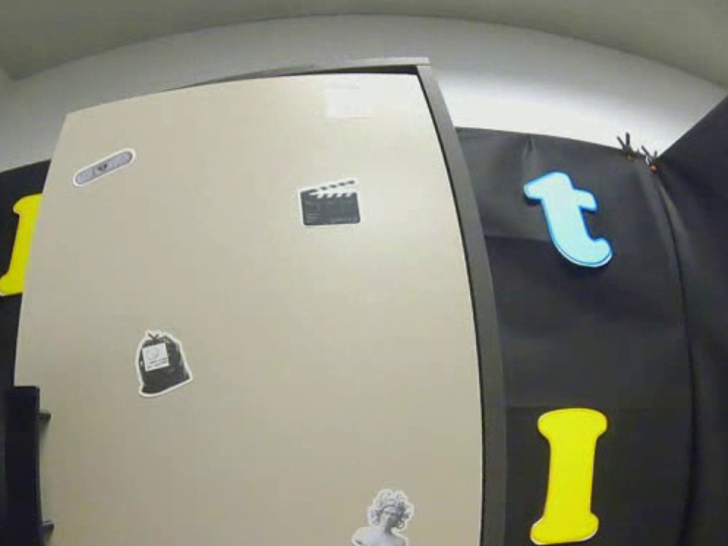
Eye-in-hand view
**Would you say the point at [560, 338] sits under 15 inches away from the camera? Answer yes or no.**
no

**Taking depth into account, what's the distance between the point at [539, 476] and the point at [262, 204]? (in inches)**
approximately 27.3 inches

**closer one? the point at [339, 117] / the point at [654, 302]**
the point at [339, 117]

